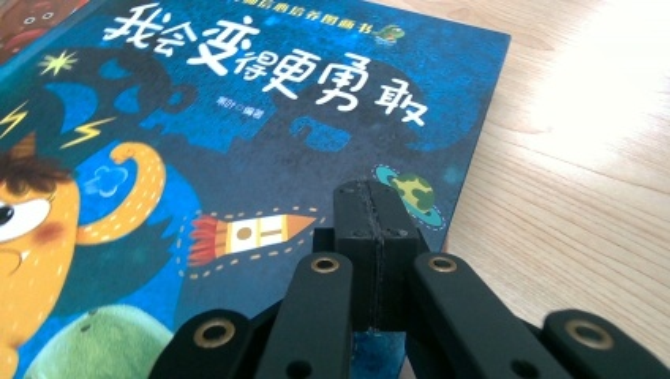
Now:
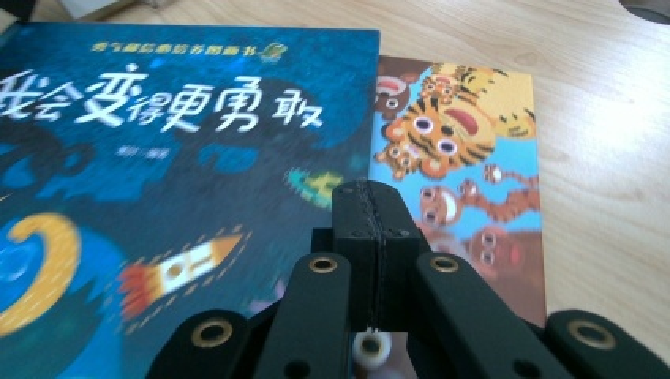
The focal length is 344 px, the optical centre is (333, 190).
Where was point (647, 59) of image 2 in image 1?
[574, 31]
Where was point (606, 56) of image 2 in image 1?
[539, 29]
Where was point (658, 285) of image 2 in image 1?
[566, 225]
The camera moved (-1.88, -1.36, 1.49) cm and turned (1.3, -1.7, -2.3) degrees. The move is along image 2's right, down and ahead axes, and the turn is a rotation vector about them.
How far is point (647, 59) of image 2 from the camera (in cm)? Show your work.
In image 1: (574, 31)
Lens distortion: small
Without the rotation = (574, 31) rotated by (-1.3, 1.7, 2.3) degrees = (593, 47)
Parallax in x = 593 - 647 = -54 px
Pixels from centre = 593 - 333 = 260 px
Depth = (focal length · move right - pixels from centre · move ahead) / parallax = (344 · (-1.88) - 260 · 1.49) / (-54) = (-646.72 - 387.4) / (-54) = -1034.12 / (-54) = 19.2 cm
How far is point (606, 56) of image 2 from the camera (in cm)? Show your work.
In image 1: (539, 29)
Lens distortion: small
Without the rotation = (539, 29) rotated by (-1.3, 1.7, 2.3) degrees = (557, 44)
Parallax in x = 557 - 606 = -49 px
Pixels from centre = 557 - 333 = 224 px
Depth = (focal length · move right - pixels from centre · move ahead) / parallax = (344 · (-1.88) - 224 · 1.49) / (-49) = (-646.72 - 333.76) / (-49) = -980.48 / (-49) = 20.0 cm
